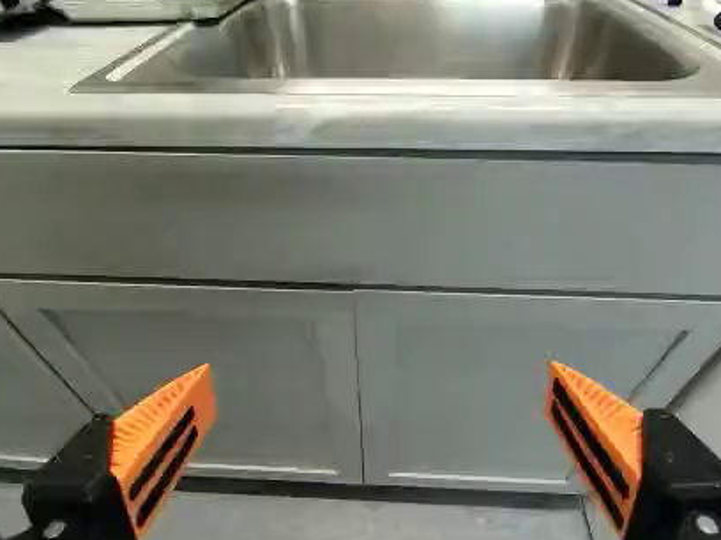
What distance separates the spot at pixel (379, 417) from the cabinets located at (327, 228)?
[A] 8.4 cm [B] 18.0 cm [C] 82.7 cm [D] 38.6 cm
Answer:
[D]
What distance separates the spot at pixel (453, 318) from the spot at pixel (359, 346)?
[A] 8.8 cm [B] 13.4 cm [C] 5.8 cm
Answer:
[B]
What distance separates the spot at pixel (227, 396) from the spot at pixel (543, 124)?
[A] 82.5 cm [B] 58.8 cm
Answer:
[B]
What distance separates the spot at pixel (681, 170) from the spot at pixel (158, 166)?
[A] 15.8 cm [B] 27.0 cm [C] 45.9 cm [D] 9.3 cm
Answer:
[C]
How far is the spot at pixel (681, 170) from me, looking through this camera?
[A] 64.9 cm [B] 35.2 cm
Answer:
[B]
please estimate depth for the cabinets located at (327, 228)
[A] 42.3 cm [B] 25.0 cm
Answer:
[A]
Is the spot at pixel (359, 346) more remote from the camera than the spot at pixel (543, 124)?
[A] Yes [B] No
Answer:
[A]
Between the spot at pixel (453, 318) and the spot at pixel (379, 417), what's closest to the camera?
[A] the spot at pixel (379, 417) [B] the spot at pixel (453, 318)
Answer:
[B]
